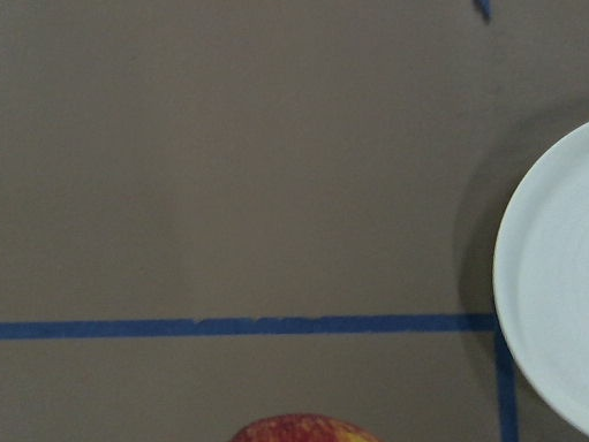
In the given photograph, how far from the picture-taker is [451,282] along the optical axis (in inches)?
11.83

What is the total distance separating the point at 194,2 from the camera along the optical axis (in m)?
0.309

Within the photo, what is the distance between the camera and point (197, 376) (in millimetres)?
294

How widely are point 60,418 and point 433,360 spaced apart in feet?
0.689

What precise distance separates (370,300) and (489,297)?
6.6 cm

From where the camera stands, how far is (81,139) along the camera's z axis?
0.303 m

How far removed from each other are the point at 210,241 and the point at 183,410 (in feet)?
0.312

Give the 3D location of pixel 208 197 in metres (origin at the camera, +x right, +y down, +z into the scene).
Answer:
(-0.049, -0.013, 0.301)

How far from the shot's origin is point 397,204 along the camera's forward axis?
0.303 meters

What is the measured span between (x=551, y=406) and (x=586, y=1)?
0.741 ft

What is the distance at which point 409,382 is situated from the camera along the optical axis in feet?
0.971

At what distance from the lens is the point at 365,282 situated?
0.982 ft

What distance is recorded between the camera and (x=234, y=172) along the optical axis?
11.91 inches

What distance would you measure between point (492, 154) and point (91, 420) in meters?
0.268

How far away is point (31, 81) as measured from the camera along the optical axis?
0.304 metres

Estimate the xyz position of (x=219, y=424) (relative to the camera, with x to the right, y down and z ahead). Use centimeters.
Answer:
(-4.1, 11.2, 29.2)

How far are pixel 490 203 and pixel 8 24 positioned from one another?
294 millimetres

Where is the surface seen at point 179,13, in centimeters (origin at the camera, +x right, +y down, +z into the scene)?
(-6.6, -12.0, 30.9)
